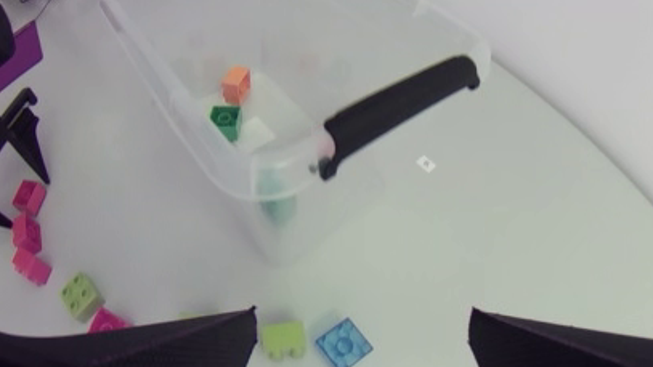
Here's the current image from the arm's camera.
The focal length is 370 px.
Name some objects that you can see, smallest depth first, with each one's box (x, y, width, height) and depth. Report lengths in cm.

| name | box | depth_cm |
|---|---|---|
| pink toy block | [88, 308, 42, 25] | 23.1 |
| lime green toy block | [61, 272, 43, 50] | 23.5 |
| lime green toy block | [260, 322, 46, 39] | 24.5 |
| lime green toy block | [210, 106, 32, 37] | 34.4 |
| pink toy block | [221, 66, 29, 38] | 35.1 |

